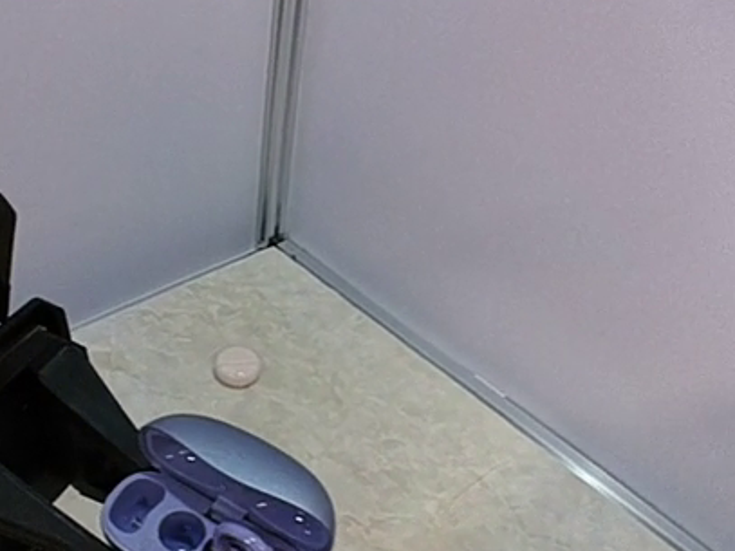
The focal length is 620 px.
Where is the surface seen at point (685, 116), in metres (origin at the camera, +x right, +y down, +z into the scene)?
(0.266, -0.131, 0.456)

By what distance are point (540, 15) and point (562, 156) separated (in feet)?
0.432

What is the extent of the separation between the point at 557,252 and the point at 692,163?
169mm

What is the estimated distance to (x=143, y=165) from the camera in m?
0.682

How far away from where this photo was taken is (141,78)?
24.43 inches

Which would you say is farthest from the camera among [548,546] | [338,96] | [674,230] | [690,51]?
[338,96]

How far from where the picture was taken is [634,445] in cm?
59.2

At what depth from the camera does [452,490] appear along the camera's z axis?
22.40 inches

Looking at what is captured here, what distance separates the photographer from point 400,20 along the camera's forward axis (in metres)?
0.621

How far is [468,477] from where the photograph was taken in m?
0.584

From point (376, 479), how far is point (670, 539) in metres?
0.325

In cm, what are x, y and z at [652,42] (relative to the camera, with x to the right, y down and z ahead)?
(24.0, -19.2, 45.1)

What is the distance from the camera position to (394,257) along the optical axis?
0.755 meters

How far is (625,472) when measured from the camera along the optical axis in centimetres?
61.1

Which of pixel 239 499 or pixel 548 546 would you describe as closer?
pixel 239 499

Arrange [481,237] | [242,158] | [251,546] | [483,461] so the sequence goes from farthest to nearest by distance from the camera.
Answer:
[242,158], [481,237], [483,461], [251,546]

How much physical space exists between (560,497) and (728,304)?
9.92 inches

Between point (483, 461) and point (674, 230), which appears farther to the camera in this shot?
point (483, 461)

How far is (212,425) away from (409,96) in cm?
55.2

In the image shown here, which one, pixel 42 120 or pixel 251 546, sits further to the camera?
pixel 42 120

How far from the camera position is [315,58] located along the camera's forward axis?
728 mm

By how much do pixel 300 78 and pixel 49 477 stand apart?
0.646 metres

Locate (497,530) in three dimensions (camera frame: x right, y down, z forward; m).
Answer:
(0.126, 0.238, 0.539)
